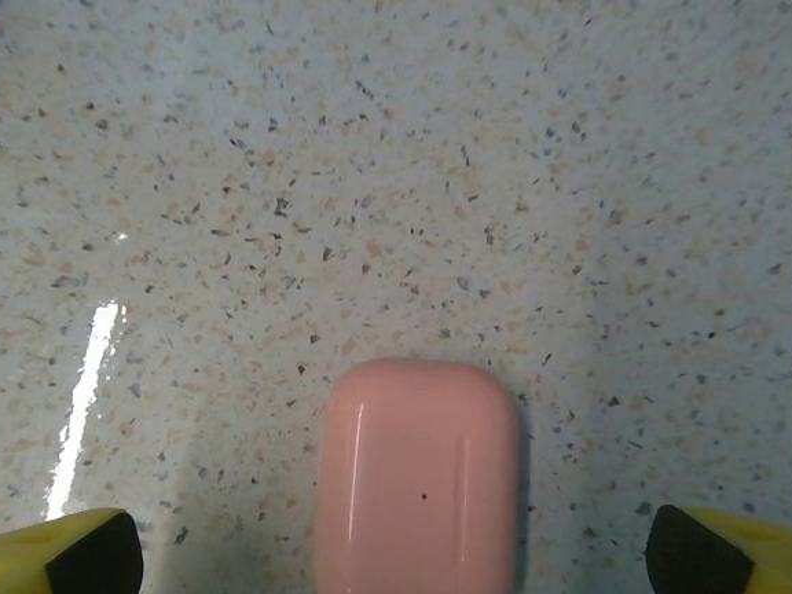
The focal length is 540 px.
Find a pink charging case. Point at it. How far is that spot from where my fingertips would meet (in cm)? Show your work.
Where the fingertips would meet: pixel (393, 535), depth ≈ 9.3 cm
Pink charging case: pixel (418, 470), depth ≈ 11.2 cm
Ahead = object depth - fingertip depth = 11.2 - 9.3 = 1.9 cm
Right of the fingertips ≈ 0.6 cm
Down from the fingertips ≈ -0.6 cm
Straight-line distance = sqrt(ahead^2 + right^2 + down^2) = sqrt(1.9^2 + 0.6^2 + (-0.6)^2) = 2.1 cm
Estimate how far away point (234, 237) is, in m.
0.140
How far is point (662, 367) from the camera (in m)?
0.144
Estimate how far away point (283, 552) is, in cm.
12.6
